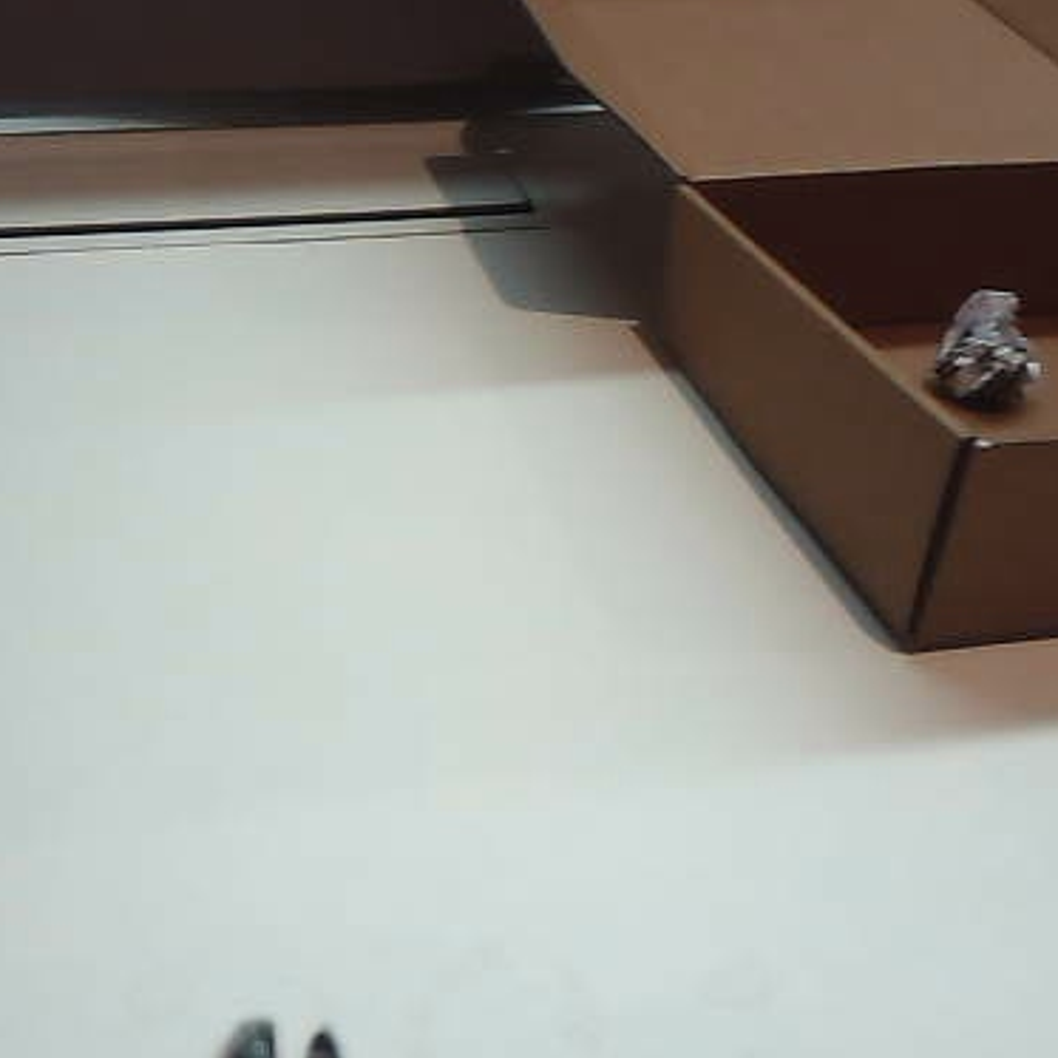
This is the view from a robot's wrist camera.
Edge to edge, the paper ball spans 3.3 cm.
